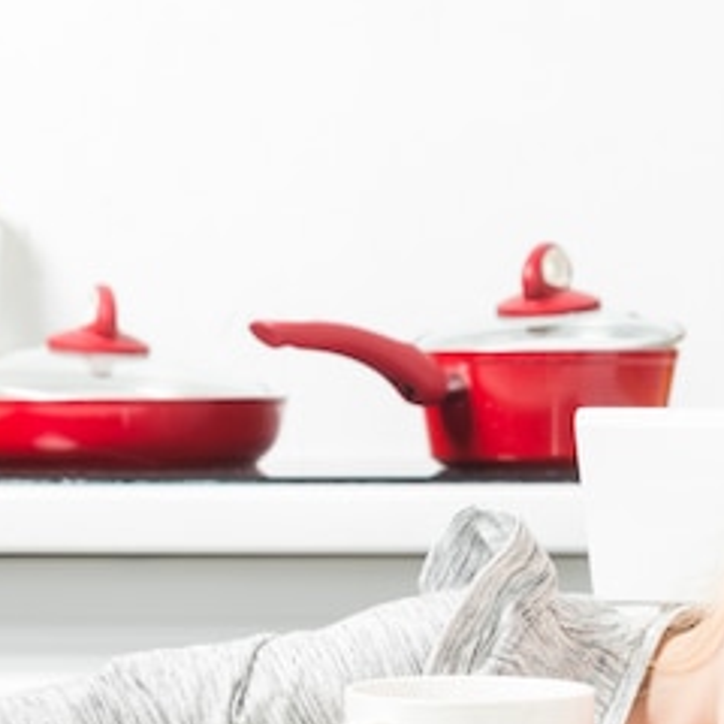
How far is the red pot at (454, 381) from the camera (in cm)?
184.7
